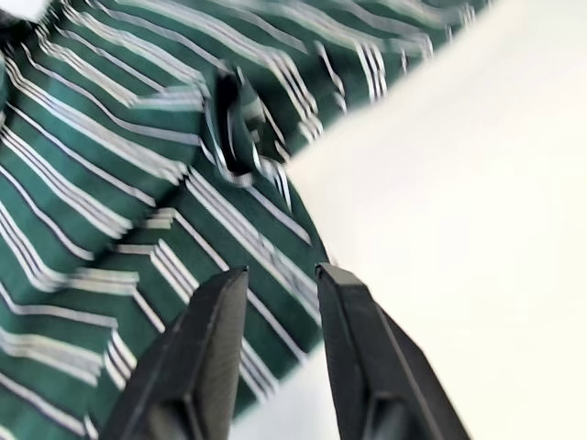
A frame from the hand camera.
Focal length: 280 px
The photo places the spot at (32, 292) at a depth of 161 mm.
The z-distance from the camera to the spot at (185, 122) is 172 mm.
The distance between the lens and the spot at (112, 314) is 160 mm.
